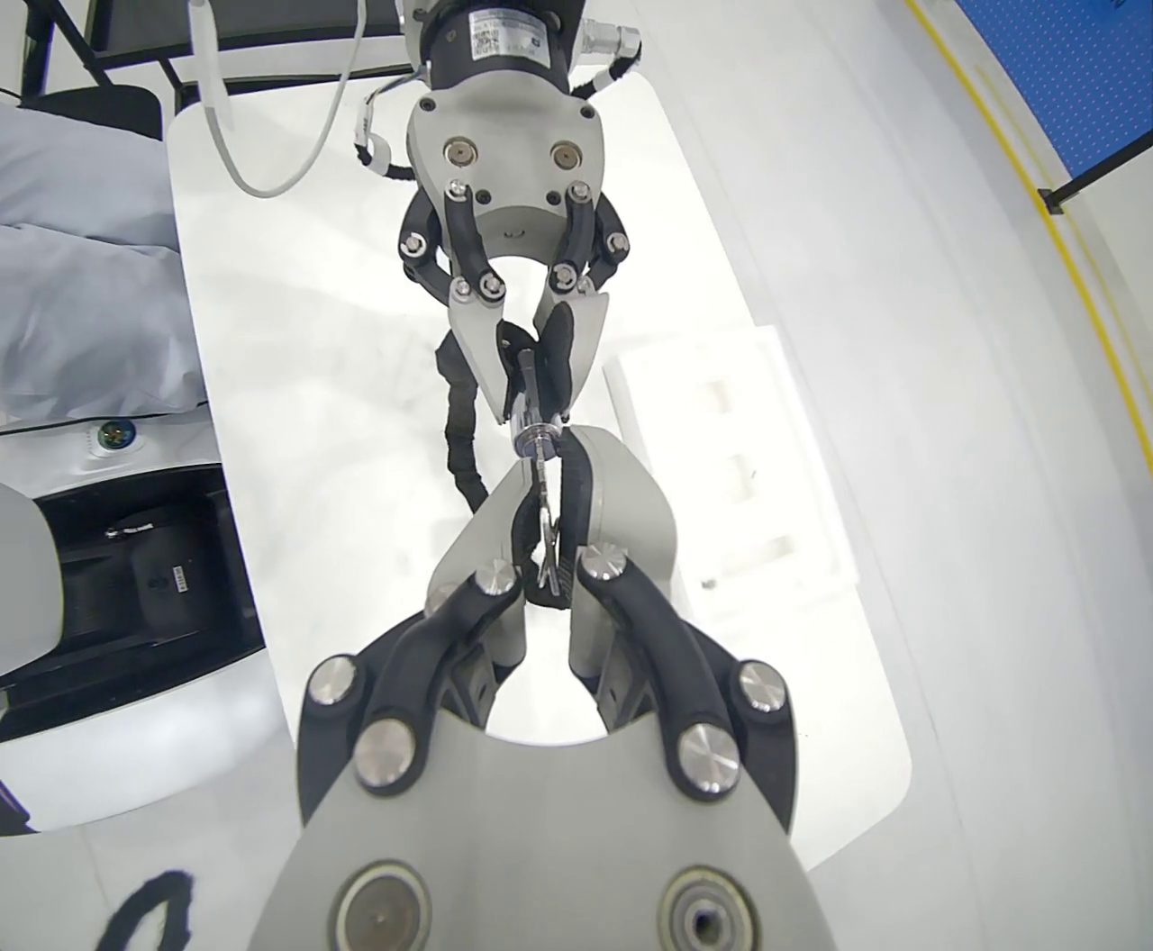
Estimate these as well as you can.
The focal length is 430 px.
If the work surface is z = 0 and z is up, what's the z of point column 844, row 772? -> about 0 mm
